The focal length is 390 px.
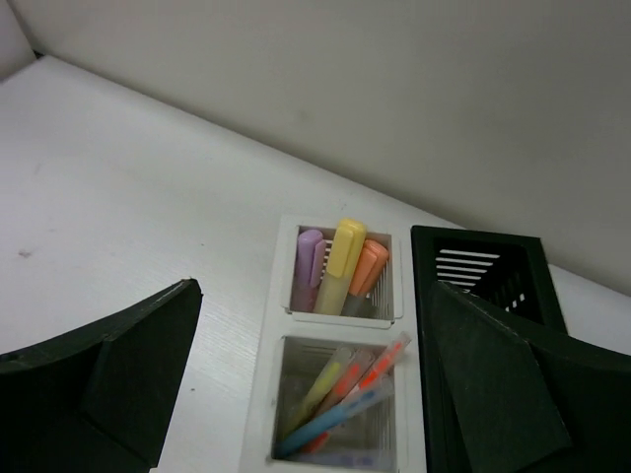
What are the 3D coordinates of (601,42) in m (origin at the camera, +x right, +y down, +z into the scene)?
(0.221, -0.146, 0.292)

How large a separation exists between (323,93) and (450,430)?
359 mm

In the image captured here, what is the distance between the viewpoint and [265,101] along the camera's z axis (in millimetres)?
495

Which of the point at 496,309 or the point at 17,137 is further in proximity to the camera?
the point at 17,137

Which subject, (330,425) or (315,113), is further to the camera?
(315,113)

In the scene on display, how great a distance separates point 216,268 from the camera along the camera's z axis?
1.413ft

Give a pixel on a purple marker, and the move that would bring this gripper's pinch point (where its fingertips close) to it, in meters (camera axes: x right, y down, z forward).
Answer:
(308,269), offset (-0.003, 0.006, 0.153)

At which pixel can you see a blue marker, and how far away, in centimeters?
[315,429], 27.0 centimeters

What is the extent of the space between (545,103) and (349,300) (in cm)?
24.6

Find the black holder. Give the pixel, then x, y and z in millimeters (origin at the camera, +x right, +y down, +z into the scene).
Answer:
[493,271], at (160, 32, 341)

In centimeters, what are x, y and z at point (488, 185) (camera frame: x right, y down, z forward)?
(19.7, -5.5, 43.2)

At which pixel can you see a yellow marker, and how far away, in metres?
(342,258), 0.295 metres

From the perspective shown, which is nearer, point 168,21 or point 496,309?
point 496,309

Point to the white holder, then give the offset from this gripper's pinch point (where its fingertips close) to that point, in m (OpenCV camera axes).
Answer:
(264, 385), offset (-0.029, 0.073, 0.091)

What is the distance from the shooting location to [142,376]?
0.10 metres

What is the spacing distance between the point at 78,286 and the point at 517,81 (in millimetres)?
476

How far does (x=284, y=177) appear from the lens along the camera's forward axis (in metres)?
0.51

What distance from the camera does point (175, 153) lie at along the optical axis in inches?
20.87

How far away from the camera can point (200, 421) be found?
0.34m

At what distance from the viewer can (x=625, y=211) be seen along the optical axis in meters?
0.38

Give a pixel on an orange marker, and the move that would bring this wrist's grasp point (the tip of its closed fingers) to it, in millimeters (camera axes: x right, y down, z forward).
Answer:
(367, 267), offset (43, 5, 155)

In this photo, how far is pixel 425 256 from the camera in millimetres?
300

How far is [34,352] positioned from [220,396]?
0.991 ft
